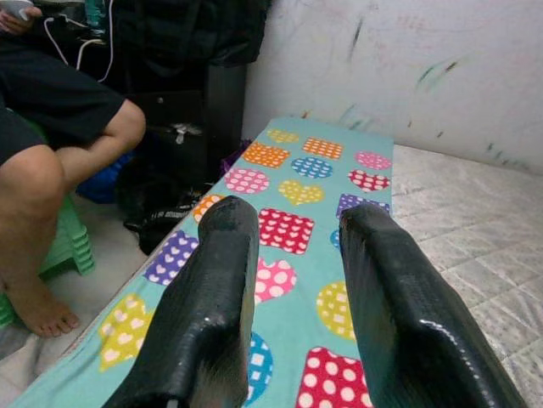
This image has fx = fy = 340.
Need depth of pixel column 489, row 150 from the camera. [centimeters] 128.9 centimeters.
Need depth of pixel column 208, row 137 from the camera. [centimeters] 119.5 centimeters.
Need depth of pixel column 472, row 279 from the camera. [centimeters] 72.0 centimeters.
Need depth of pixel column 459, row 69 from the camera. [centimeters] 120.2 centimeters.
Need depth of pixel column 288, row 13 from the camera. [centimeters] 125.0 centimeters.
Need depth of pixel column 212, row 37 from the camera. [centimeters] 98.3 centimeters.
